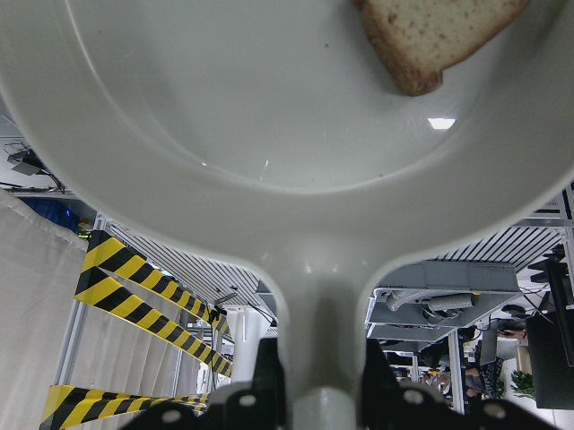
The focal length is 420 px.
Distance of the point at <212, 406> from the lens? About 114 millimeters.
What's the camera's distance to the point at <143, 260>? About 1304 millimeters.
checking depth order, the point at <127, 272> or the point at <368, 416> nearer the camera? The point at <368, 416>.
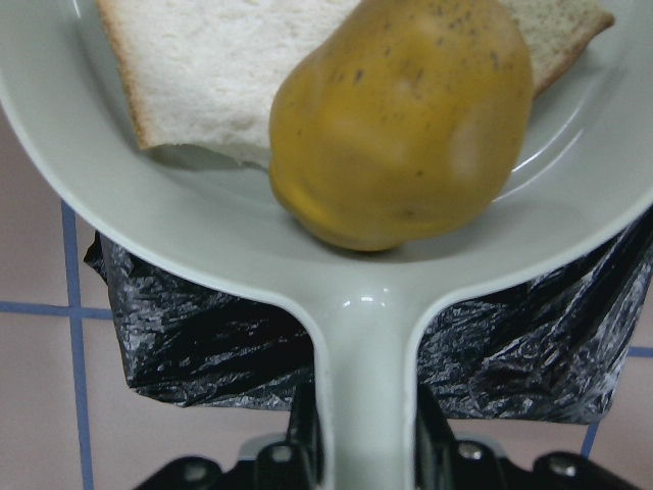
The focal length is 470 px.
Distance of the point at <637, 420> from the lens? About 442 millimeters.
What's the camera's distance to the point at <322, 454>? About 127 millimeters.
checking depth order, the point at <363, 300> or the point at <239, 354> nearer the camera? The point at <363, 300>.
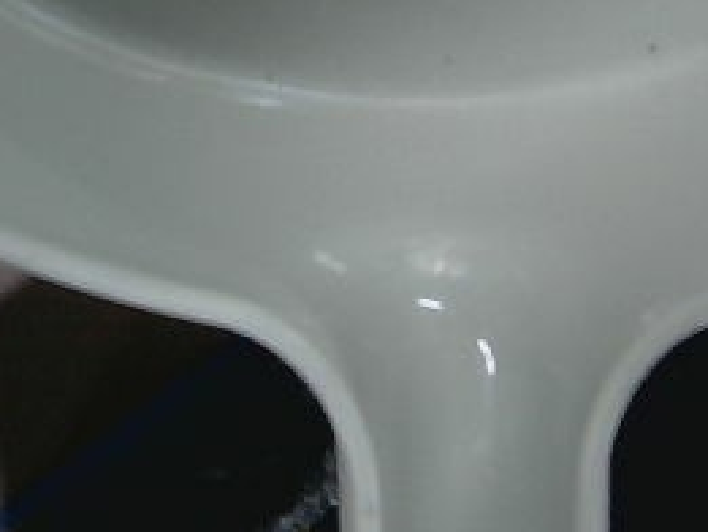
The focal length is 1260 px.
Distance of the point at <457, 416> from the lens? About 143 millimeters.
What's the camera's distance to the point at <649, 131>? About 174 millimeters.
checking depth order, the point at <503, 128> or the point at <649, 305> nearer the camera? The point at <649, 305>.
